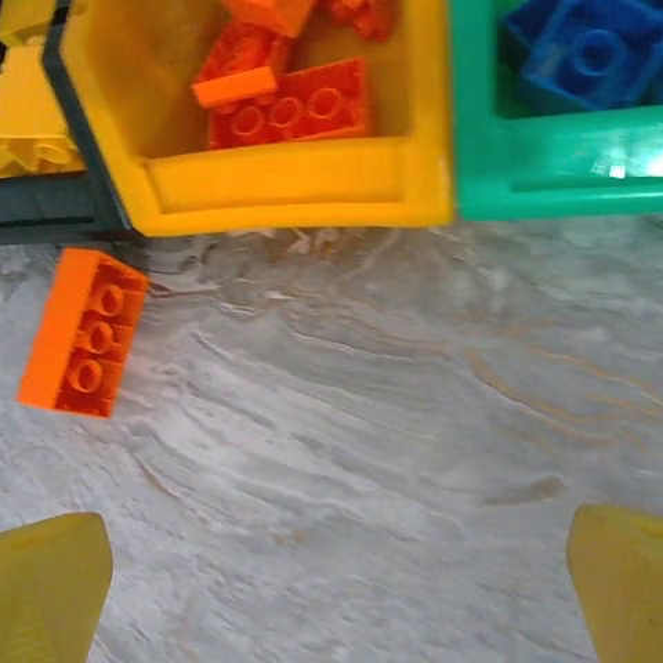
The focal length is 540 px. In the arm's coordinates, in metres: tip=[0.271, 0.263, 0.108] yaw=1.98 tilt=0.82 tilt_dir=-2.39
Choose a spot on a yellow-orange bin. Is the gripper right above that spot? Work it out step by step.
Yellow-orange bin: at (133, 54)
Spot straight below the gripper: (435, 522)
Error right in the picture ≈ -0.081 m
Error up in the picture ≈ 0.156 m
Picture right, in the arm's axes = (cos(yaw), sin(yaw)) = (cos(1.98), sin(1.98)) = (-0.398, 0.917)
Picture up, in the arm's axes = (-sin(yaw), cos(yaw)) = (-0.917, -0.398)
Move = error right * picture right + error up * picture up = -0.081 * (-0.398, 0.917) + 0.156 * (-0.917, -0.398) = (-0.111, -0.136) m
Target = tip + move = (0.271, 0.263) + (-0.111, -0.136) = (0.160, 0.127) m
Length of the move = sqrt((-0.111)^2 + (-0.136)^2) = 0.176 m
Lined up (within 0.02 m)? 0.176 >= 0.02, so no
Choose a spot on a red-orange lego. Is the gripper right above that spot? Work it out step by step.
Red-orange lego: at (97, 297)
Spot straight below the gripper: (435, 522)
Error right in the picture ≈ -0.121 m
Error up in the picture ≈ 0.085 m
Picture right, in the arm's axes = (cos(yaw), sin(yaw)) = (cos(1.98), sin(1.98)) = (-0.398, 0.917)
Picture up, in the arm's axes = (-sin(yaw), cos(yaw)) = (-0.917, -0.398)
Move = error right * picture right + error up * picture up = -0.121 * (-0.398, 0.917) + 0.085 * (-0.917, -0.398) = (-0.030, -0.145) m
Target = tip + move = (0.271, 0.263) + (-0.030, -0.145) = (0.241, 0.118) m
Length of the move = sqrt((-0.030)^2 + (-0.145)^2) = 0.148 m
Lined up (within 0.02 m)? 0.148 >= 0.02, so no
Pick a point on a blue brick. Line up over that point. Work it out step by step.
Blue brick: at (600, 51)
Spot straight below the gripper: (435, 522)
Error right in the picture ≈ 0.068 m
Error up in the picture ≈ 0.137 m
Picture right, in the arm's axes = (cos(yaw), sin(yaw)) = (cos(1.98), sin(1.98)) = (-0.398, 0.917)
Picture up, in the arm's axes = (-sin(yaw), cos(yaw)) = (-0.917, -0.398)
Move = error right * picture right + error up * picture up = 0.068 * (-0.398, 0.917) + 0.137 * (-0.917, -0.398) = (-0.153, 0.008) m
Target = tip + move = (0.271, 0.263) + (-0.153, 0.008) = (0.118, 0.271) m
Length of the move = sqrt((-0.153)^2 + 0.008^2) = 0.153 m
Already lined up (within 0.02 m)? 0.153 >= 0.02, so no
